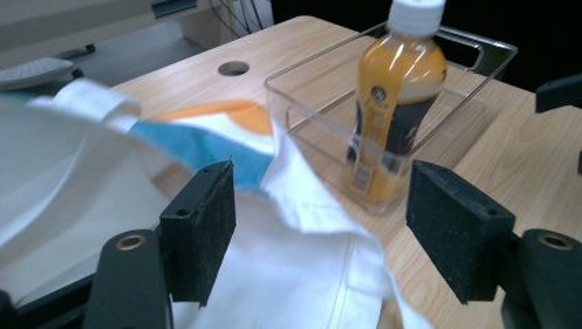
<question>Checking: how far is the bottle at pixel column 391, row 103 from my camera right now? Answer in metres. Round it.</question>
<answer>about 0.20 m</answer>
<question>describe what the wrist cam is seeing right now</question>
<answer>Two dark gripper fingers are in the foreground, with a white cloth with blue and orange areas between and beside them. Behind it, a clear open-topped container and a bottle of orange liquid with a white cap are on a light wood-look table. The far background has some grey equipment and a few cables.</answer>
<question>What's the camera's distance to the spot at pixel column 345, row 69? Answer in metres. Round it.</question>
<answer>about 0.46 m</answer>
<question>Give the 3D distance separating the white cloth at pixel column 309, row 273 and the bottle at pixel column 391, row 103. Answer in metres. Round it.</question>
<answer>about 0.13 m</answer>
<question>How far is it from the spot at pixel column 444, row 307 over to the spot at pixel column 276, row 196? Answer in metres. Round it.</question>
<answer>about 0.15 m</answer>
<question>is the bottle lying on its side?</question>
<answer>No, it's upright.</answer>
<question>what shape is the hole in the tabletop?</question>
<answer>It's round, though it looks oval from this angle.</answer>
